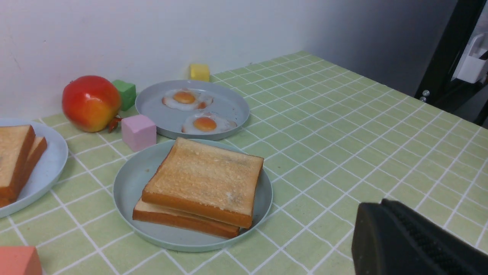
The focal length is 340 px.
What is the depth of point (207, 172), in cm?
39.2
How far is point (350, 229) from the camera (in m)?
0.412
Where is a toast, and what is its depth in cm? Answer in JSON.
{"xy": [202, 183], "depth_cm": 37.0}
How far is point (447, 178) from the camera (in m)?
0.536
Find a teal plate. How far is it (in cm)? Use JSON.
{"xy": [172, 238], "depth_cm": 35.9}
